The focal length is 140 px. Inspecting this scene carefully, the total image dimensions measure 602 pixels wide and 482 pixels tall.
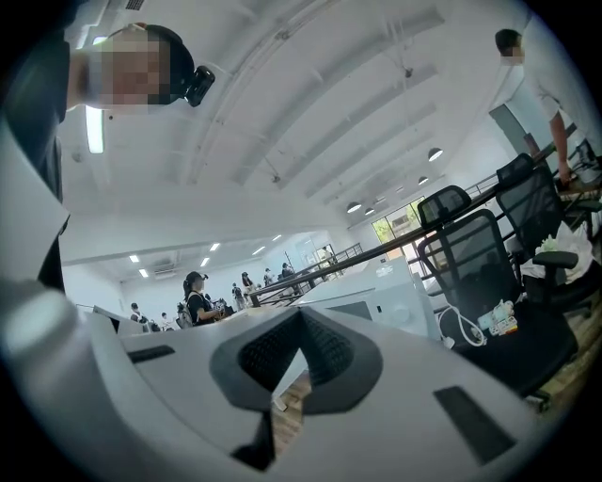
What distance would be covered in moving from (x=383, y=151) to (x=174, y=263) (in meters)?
8.295

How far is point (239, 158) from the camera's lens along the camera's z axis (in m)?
2.633

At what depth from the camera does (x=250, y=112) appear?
1799 millimetres

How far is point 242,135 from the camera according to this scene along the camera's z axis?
7.054 ft

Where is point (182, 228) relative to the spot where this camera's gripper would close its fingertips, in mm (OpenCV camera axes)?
(-2186, -253, 2069)

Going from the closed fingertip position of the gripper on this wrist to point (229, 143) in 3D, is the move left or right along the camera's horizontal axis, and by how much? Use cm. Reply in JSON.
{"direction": "left", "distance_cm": 132.3}

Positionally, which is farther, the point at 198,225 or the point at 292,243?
the point at 292,243

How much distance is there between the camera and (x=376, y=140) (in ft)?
11.466

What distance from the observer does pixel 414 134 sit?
3.143 metres

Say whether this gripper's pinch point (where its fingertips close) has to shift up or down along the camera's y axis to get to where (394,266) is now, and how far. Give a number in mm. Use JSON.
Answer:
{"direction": "down", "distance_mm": 41}

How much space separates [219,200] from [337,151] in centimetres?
336.6

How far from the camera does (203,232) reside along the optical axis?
8.030 feet

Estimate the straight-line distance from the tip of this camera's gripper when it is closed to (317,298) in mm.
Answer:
406

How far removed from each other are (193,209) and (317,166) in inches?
135.26

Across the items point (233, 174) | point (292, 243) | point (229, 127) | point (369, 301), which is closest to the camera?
point (369, 301)

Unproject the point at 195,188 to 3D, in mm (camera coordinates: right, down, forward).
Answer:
(-2274, -1079, 2528)

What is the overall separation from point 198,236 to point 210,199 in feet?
2.974

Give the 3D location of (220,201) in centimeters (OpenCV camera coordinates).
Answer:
(-181.2, -83.4, 287.6)

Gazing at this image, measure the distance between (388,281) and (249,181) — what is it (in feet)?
12.074

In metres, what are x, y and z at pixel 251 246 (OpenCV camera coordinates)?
(-1.970, 0.281, 5.427)

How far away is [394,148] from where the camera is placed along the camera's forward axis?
3714 mm

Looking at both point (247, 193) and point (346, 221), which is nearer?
point (247, 193)

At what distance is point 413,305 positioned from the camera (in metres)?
0.263

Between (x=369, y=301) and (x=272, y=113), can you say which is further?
(x=272, y=113)

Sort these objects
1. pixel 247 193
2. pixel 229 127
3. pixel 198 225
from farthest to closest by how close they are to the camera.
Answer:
pixel 247 193
pixel 198 225
pixel 229 127

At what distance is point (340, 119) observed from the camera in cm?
266.0

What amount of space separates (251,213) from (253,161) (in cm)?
122.6
